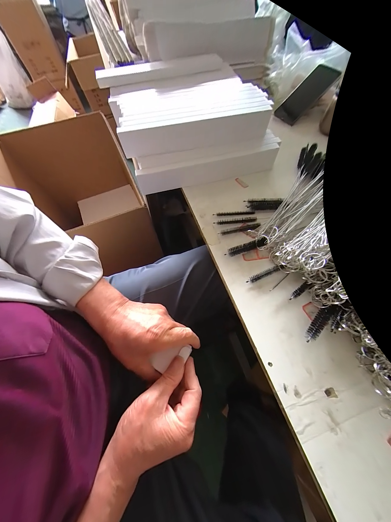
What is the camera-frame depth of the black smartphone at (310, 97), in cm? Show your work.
Opposite edges: (332, 68), (282, 121)
True size across the line of sight ≈ 19.8 cm
Size in pixels = √((332 - 282)² + (121 - 68)²) = 73 px
Focal length ≈ 180 px
Depth = focal length × true size / size in pixels = 180 × 19.8 / 73 = 48.8 cm
